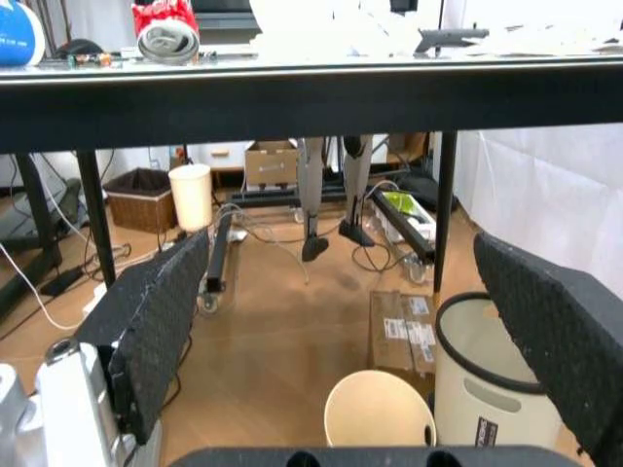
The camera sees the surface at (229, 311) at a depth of 139 cm.
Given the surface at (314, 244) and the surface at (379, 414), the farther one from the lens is the surface at (314, 244).
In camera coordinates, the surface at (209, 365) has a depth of 115 cm.
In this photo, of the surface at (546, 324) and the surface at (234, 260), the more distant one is the surface at (234, 260).
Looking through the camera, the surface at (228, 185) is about 255 cm away.
